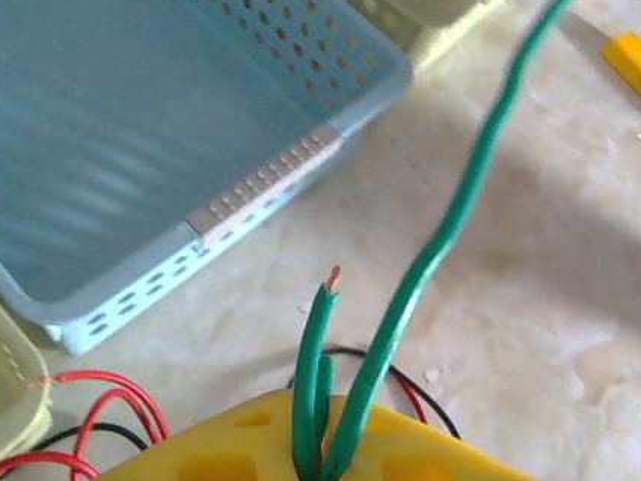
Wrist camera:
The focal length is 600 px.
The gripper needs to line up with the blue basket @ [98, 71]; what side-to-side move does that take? 0.126 m left
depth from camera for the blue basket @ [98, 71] 0.348 m
